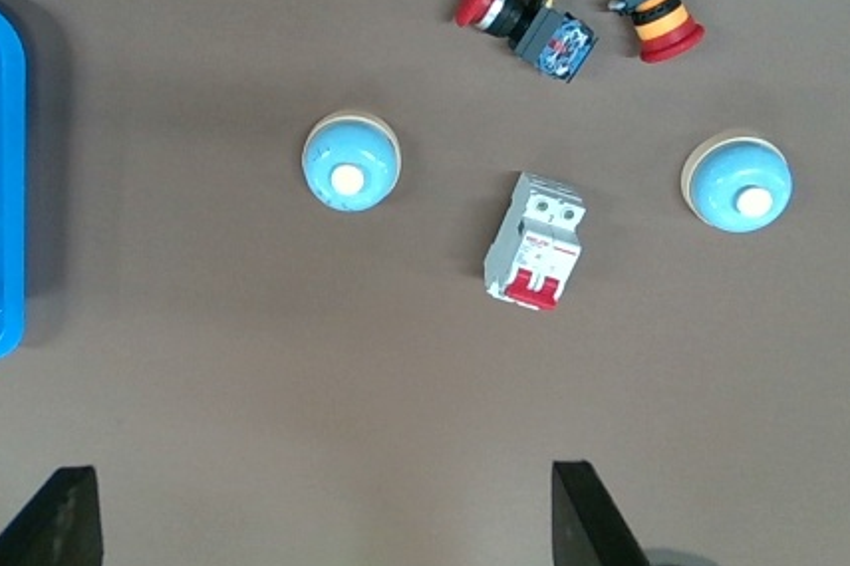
From the fingertips, the distance to the white breaker at <537, 249> comes to 0.319m.
